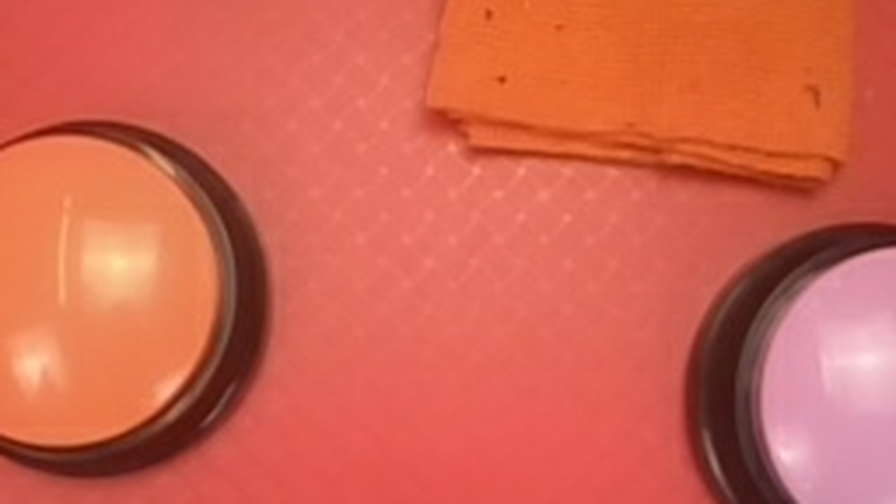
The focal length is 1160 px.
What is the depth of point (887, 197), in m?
0.296
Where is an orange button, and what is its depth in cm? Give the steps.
Location: (68, 281)
Endpoints: (19, 141), (119, 440)
Size in the image = sqrt((119 - 19)^2 + (440 - 141)^2) = 315 px
True size: about 7.2 cm
Distance from the camera = focal length * true size / size in the image = 1160 * 7.2 / 315 = 26.5 cm
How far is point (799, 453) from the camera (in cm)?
25.8
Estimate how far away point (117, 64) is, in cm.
29.7
